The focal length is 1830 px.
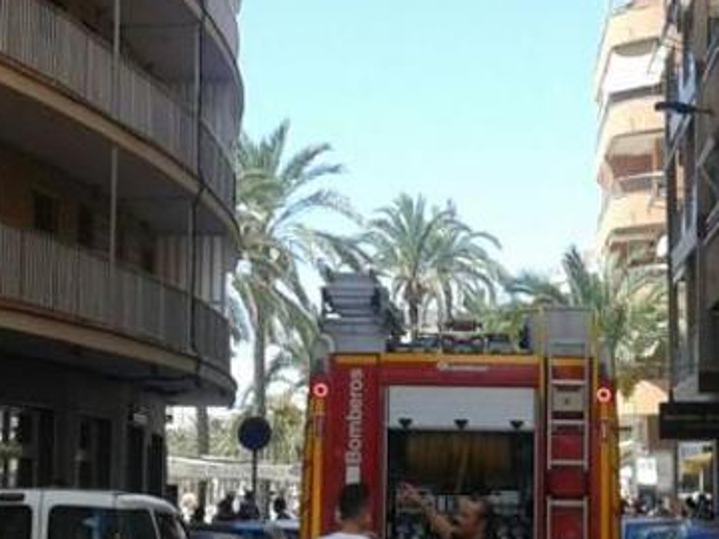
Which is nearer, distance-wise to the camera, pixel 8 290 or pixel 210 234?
pixel 8 290

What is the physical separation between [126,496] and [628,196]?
183 ft

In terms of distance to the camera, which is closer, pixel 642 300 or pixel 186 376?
pixel 186 376

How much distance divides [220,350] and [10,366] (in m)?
8.04

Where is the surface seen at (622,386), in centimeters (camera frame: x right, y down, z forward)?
(798, 355, 5532)

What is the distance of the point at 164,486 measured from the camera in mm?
36744

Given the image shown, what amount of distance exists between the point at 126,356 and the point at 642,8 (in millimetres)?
48618

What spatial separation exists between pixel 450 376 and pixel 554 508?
4.63 ft

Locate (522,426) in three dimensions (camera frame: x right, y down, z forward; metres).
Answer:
(1.33, 1.28, 14.84)

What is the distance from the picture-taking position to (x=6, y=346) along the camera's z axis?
24.5 metres

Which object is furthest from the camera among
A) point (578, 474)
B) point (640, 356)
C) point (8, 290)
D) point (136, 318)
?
point (640, 356)

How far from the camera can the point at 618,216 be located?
220 ft

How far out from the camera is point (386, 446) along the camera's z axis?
14.9m

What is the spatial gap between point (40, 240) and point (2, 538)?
35.6ft

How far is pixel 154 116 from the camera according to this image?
27.4 metres

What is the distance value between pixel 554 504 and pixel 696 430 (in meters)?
23.0

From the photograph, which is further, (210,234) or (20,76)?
(210,234)

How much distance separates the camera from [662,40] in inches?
2066

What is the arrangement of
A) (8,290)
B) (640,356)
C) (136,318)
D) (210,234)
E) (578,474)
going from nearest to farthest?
(578,474)
(8,290)
(136,318)
(210,234)
(640,356)

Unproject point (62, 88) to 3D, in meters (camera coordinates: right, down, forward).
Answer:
(-3.77, -2.30, 23.41)

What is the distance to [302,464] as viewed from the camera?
48.7 ft

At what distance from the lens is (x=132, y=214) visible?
31.8 metres

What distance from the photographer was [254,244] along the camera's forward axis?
44.5 m
